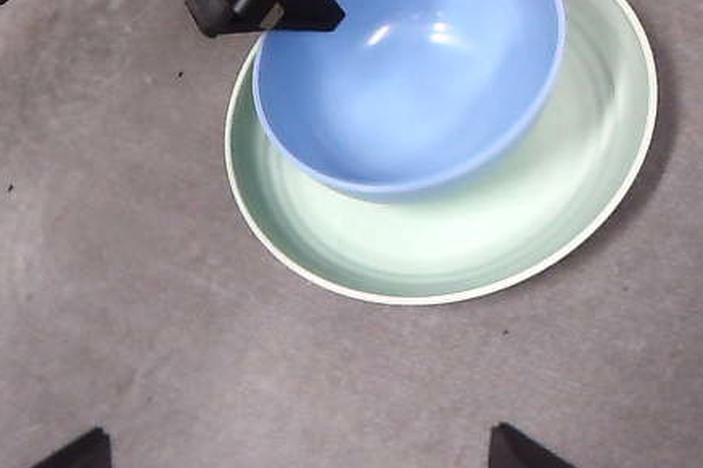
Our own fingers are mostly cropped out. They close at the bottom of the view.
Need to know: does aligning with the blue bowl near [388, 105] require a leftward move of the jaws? Nope
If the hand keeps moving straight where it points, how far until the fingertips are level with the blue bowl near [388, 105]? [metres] 0.276 metres
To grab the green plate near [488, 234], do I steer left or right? Right
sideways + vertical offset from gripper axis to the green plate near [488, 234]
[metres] Right by 0.087 metres / down by 0.031 metres
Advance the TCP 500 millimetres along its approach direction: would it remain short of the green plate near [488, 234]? Nope
